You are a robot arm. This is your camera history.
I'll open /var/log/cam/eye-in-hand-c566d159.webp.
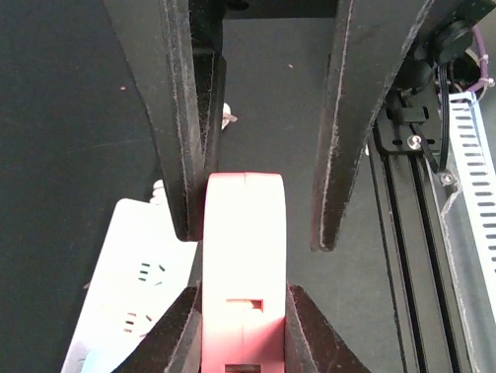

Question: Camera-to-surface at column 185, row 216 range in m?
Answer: approximately 0.098 metres

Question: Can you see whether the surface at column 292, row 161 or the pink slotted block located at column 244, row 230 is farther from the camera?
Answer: the surface at column 292, row 161

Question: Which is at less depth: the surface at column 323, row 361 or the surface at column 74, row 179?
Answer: the surface at column 323, row 361

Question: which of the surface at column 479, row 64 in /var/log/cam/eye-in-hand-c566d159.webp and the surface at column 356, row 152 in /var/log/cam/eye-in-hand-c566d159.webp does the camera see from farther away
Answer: the surface at column 479, row 64 in /var/log/cam/eye-in-hand-c566d159.webp

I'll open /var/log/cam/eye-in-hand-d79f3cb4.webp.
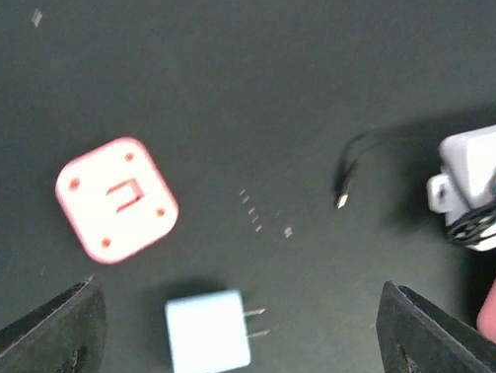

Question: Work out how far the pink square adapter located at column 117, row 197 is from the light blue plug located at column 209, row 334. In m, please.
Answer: approximately 0.095 metres

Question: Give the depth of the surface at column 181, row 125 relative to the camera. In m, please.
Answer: approximately 0.266 metres

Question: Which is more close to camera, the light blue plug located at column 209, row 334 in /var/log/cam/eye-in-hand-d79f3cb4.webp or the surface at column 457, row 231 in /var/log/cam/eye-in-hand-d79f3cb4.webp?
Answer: the light blue plug located at column 209, row 334 in /var/log/cam/eye-in-hand-d79f3cb4.webp

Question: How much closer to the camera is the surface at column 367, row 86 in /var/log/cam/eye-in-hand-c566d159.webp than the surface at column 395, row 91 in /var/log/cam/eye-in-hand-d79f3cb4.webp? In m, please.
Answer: 0.230 metres

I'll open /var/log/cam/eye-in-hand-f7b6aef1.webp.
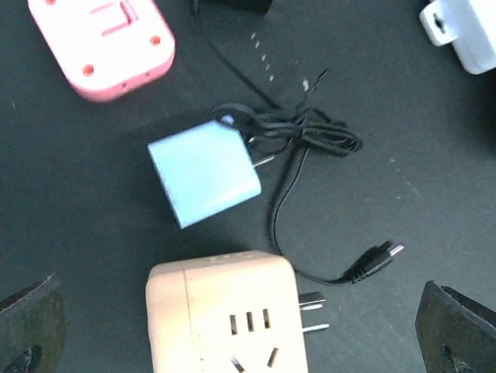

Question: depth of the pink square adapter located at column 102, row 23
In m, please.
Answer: approximately 0.187 metres

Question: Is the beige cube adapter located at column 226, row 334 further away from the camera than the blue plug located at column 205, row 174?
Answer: no

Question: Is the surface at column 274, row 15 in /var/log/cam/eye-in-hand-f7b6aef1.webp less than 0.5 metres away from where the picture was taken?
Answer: yes

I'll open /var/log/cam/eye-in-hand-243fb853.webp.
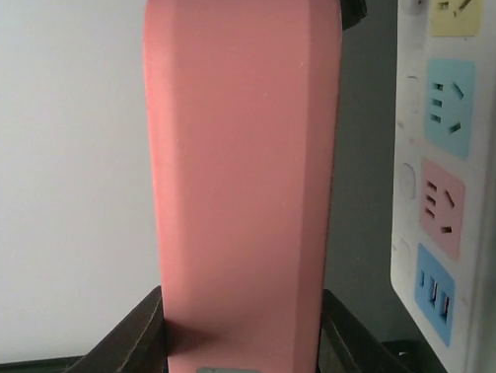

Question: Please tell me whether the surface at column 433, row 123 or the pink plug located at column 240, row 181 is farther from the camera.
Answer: the surface at column 433, row 123

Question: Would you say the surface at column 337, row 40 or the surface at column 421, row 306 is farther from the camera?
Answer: the surface at column 421, row 306

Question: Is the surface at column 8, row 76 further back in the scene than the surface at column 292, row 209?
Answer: yes

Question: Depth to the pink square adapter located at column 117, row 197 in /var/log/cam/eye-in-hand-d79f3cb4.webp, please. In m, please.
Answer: approximately 0.231 metres

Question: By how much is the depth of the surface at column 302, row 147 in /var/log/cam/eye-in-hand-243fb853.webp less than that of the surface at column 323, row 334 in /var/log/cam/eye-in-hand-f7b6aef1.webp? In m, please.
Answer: 0.146 metres

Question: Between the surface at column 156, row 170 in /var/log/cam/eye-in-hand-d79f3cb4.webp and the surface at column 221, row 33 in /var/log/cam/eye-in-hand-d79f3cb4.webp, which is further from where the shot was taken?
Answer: the surface at column 221, row 33 in /var/log/cam/eye-in-hand-d79f3cb4.webp

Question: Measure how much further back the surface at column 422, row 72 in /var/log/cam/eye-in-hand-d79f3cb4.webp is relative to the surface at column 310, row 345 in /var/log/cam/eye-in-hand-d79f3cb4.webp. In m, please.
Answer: approximately 0.064 metres

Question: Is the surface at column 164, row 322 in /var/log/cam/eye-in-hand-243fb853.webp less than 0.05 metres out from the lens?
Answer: no

